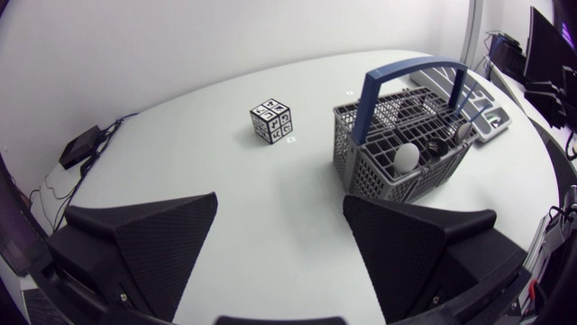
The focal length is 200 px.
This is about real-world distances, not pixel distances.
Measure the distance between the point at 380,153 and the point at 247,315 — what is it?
274 mm

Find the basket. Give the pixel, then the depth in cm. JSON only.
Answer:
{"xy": [368, 170], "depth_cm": 23.3}

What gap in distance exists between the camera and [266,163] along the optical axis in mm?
392

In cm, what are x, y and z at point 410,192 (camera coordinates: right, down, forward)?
(18.2, 6.3, 23.7)

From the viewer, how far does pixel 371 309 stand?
18.8 centimetres

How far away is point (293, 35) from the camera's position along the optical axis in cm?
64.1

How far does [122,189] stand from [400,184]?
22.37 inches

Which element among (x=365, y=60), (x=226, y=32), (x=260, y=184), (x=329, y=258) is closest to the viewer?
(x=329, y=258)

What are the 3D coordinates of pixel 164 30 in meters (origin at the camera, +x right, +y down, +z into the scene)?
(-0.367, -0.372, 0.496)

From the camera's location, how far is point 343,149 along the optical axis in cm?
30.1

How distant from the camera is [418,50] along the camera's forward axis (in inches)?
31.39

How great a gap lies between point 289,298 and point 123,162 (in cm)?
54.9

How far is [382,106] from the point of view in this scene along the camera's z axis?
284 mm

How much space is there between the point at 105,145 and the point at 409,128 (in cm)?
85.2

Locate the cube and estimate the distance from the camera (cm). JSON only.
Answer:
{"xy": [273, 121], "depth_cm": 39.5}

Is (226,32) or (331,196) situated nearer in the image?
(331,196)

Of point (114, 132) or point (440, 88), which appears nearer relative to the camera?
point (440, 88)

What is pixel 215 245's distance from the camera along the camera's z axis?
288mm

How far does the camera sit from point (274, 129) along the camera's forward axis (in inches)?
16.04
